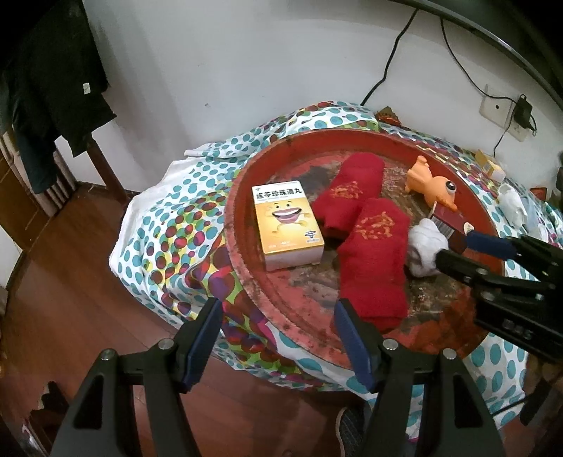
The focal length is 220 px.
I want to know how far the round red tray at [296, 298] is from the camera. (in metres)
about 0.175 metres
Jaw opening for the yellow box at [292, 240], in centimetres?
about 5.0 centimetres
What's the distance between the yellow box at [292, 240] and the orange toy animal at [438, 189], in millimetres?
about 190 millimetres
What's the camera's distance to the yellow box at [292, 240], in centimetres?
about 17.6 centimetres
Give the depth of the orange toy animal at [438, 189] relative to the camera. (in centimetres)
about 19.7 centimetres
